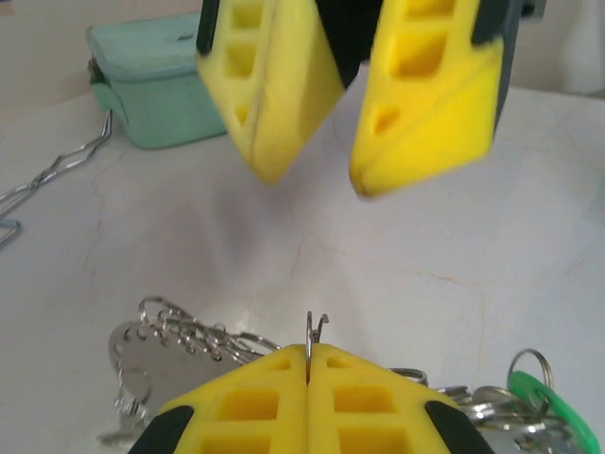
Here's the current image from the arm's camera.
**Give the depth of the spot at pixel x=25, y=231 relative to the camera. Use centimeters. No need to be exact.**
around 32 cm

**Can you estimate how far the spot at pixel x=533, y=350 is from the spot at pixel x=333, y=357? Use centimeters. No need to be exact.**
around 19 cm

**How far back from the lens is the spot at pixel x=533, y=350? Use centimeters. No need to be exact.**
around 21 cm

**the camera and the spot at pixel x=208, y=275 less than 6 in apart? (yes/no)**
no

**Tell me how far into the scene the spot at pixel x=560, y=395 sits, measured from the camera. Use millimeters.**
around 195 mm

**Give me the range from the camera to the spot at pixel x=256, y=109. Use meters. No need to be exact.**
around 0.09 m

